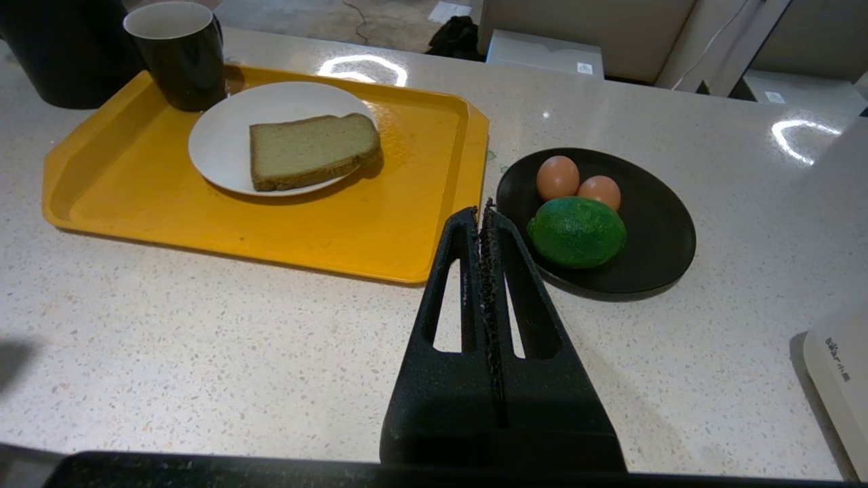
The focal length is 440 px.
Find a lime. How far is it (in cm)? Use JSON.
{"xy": [576, 232], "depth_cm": 37.8}
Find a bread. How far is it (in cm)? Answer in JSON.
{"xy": [312, 150], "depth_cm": 46.5}
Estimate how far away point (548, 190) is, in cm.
44.6
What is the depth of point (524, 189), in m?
0.473
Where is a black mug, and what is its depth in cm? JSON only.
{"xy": [180, 53], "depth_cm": 46.7}
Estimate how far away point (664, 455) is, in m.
0.320
